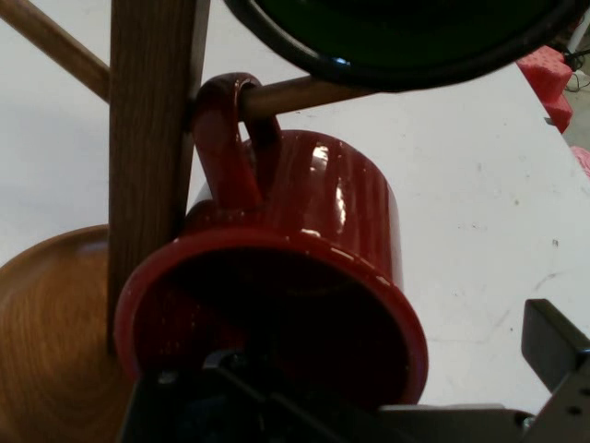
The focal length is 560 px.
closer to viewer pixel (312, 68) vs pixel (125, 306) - pixel (312, 68)
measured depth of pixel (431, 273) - 36.0 cm
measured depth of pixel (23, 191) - 34.3 cm
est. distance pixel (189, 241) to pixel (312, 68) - 6.5 cm
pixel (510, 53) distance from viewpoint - 11.7 cm
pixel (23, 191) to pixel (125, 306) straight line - 20.9 cm
